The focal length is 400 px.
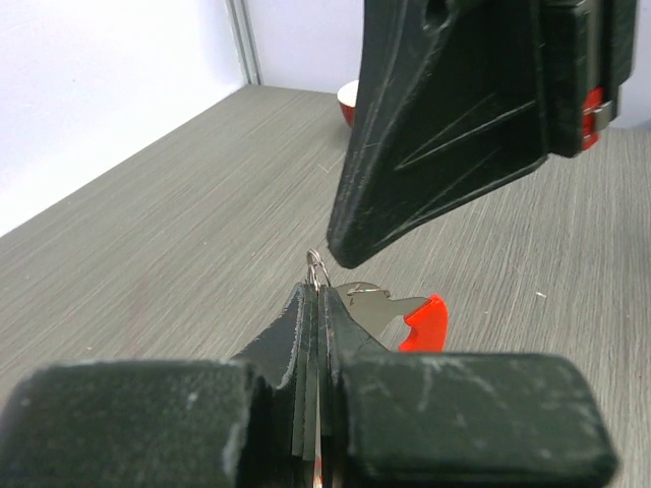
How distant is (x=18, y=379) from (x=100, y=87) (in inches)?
17.34

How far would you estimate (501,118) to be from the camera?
0.411 ft

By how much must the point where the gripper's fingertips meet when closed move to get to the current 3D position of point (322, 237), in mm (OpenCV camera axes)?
(0, -28, 286)

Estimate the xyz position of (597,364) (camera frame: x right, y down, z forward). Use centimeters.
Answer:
(20.3, 8.8, 29.5)

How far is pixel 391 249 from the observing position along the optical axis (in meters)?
0.41

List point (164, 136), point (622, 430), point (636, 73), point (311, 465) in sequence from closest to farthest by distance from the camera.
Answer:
point (311, 465), point (622, 430), point (636, 73), point (164, 136)

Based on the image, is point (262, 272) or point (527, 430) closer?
point (527, 430)

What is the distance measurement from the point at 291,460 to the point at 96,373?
0.04 metres

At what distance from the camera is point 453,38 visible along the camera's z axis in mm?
110

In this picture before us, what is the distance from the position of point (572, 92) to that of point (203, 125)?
0.66 meters

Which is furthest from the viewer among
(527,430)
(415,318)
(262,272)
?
(262,272)

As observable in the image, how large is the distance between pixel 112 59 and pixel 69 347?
45.4 centimetres

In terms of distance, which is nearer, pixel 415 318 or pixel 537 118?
pixel 537 118

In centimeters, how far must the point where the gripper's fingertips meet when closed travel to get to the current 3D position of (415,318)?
5.7

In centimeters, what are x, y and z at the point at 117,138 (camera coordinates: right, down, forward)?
(-33.6, -17.3, 63.6)

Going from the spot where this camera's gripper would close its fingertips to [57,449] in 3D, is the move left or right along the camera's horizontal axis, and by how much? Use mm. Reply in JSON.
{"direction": "left", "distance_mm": 17}

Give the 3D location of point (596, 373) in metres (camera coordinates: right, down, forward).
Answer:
(0.198, 0.094, 0.290)

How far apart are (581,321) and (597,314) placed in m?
0.02

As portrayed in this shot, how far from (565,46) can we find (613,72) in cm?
2.0

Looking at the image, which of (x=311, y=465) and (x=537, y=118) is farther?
(x=537, y=118)

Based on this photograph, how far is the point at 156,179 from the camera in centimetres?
56.6

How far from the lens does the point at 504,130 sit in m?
0.14

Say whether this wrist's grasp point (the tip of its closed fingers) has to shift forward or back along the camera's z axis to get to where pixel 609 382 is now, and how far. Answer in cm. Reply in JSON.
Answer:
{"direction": "forward", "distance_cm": 13.5}

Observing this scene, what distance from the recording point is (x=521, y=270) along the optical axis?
0.37 m

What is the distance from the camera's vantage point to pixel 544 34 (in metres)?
0.11

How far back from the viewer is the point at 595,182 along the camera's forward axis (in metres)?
0.46

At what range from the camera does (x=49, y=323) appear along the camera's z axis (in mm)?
383
